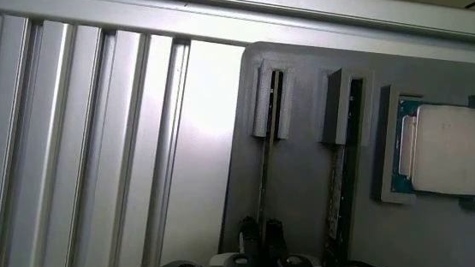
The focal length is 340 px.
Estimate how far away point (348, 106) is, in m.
0.15
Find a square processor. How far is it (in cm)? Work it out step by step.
Position in the image: (448, 153)
Opposite edges: (445, 194), (453, 105)
Span in pixels = √((453 - 445)² + (194 - 105)²) = 89 px
Real span ≈ 4.3 cm
Distance from the camera = focal length × real span / span in pixels = 340 × 4.3 / 89 = 16.4 cm
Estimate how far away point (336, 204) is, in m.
0.16
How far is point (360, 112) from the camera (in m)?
0.15
